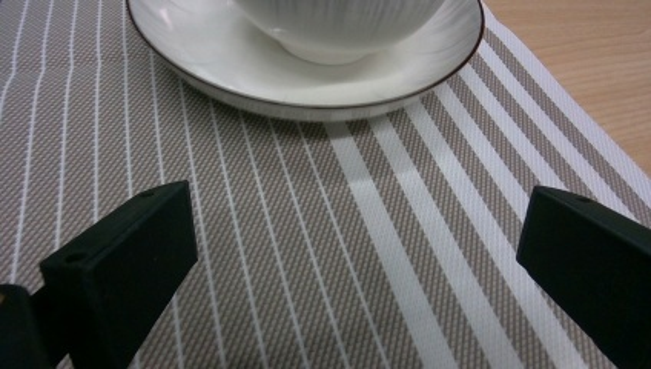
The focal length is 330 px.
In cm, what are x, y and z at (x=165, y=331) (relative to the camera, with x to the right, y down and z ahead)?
(-5.4, 4.9, 11.1)

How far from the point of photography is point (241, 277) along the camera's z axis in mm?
122

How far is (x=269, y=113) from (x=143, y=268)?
0.281 feet

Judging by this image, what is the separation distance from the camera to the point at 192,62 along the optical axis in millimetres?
164

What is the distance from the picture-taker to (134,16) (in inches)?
5.77

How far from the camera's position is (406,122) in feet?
0.56

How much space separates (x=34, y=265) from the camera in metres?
0.12

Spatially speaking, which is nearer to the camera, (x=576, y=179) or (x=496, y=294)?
(x=496, y=294)

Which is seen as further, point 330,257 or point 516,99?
point 516,99

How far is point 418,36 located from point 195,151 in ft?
0.44

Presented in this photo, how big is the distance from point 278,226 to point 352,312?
0.142 feet

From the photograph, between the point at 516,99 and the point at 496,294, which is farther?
the point at 516,99

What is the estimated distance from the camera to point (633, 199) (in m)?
0.16

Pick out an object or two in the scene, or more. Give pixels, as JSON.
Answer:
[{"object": "white round ceramic plate", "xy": [430, 73]}]

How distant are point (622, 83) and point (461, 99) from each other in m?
0.11

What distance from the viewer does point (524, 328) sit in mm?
122

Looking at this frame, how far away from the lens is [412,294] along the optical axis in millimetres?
125

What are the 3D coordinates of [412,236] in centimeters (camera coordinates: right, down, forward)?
(3.6, 2.1, 13.7)
